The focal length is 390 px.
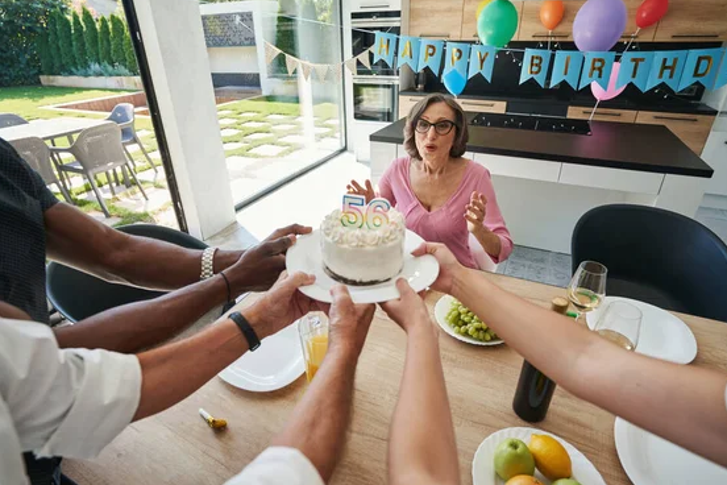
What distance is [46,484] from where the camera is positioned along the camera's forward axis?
84cm

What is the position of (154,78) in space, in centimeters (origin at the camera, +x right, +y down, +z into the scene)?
(-160, -126, 301)

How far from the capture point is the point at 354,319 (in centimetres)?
91

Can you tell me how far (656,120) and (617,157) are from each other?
7.25ft

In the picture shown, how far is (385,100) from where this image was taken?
552cm

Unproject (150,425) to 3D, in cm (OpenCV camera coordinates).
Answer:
(-50, 43, 91)

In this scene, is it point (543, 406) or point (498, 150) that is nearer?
point (543, 406)

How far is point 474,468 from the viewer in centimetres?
77

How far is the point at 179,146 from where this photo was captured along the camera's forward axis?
3.23m

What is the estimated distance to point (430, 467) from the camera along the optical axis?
23.6 inches

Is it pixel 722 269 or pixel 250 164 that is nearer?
pixel 722 269

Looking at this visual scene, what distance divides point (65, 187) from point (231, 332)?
286 cm

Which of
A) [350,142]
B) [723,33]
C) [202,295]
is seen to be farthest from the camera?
[350,142]

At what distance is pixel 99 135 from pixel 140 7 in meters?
1.00

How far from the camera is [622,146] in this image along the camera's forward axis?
2709mm

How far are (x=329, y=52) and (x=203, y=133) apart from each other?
3.19m

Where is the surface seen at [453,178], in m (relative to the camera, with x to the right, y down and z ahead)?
(0.46, -0.33, 2.01)

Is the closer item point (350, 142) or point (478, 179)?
point (478, 179)

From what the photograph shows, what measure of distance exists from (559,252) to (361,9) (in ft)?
12.8

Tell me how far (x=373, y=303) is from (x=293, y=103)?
4849 millimetres

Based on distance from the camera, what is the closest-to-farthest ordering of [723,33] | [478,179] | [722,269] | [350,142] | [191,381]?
1. [191,381]
2. [722,269]
3. [478,179]
4. [723,33]
5. [350,142]

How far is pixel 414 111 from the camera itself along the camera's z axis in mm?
2003

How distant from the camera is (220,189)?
3.73 metres
